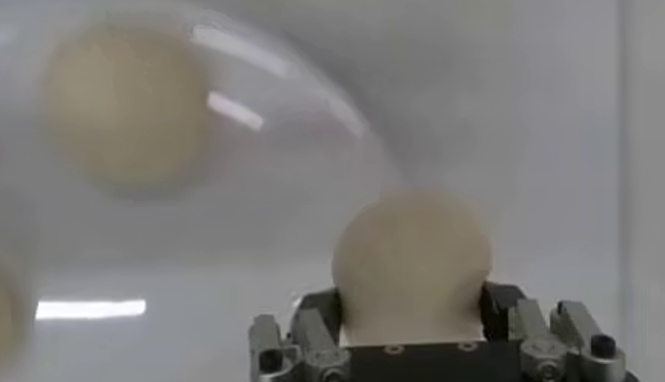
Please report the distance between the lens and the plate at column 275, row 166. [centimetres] 30.7
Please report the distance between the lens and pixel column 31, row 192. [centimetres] 27.9
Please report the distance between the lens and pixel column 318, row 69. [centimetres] 32.2
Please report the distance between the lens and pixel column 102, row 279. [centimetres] 28.8
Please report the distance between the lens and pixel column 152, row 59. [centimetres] 28.6
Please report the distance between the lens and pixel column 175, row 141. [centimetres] 29.3
